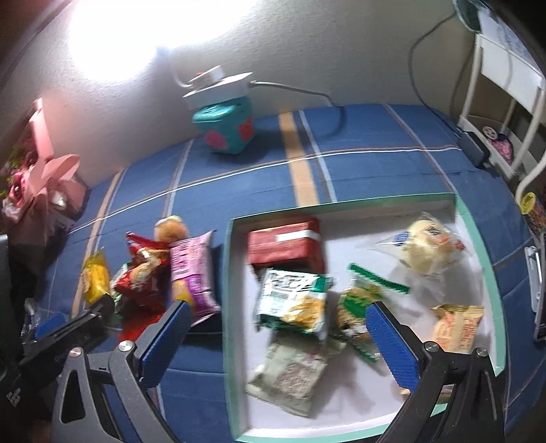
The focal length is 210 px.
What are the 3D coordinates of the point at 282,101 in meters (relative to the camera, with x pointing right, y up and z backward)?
(0.012, 0.278, -0.357)

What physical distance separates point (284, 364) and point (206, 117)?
33.9 cm

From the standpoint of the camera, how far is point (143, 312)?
0.217 m

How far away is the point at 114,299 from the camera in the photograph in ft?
0.679

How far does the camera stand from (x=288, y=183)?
0.913 feet

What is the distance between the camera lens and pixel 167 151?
15.54 inches

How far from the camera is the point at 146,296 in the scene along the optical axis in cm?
20.8

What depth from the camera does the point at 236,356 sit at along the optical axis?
17.8 cm

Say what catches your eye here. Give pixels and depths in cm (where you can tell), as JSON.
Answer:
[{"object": "green-rimmed white box", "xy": [238, 340], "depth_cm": 18.8}, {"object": "green-white pack", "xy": [293, 300], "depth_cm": 17.1}, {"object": "teal cube", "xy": [225, 130], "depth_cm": 28.7}, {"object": "red box", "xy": [285, 243], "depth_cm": 20.7}, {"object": "white power strip", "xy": [218, 87], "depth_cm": 24.7}, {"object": "white rack", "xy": [510, 70]}]

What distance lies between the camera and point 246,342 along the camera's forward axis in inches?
7.52

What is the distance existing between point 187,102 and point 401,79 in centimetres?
44.0

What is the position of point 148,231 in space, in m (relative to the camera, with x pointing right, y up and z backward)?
(-0.202, 0.012, -0.288)

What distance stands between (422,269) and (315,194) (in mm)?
158

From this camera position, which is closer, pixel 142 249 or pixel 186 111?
pixel 142 249

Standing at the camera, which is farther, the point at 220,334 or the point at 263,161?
the point at 263,161

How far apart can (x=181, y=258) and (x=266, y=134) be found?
0.264m

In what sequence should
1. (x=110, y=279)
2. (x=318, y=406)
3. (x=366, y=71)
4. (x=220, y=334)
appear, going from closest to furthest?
(x=318, y=406) → (x=220, y=334) → (x=110, y=279) → (x=366, y=71)

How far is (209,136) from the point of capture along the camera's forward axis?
307 millimetres
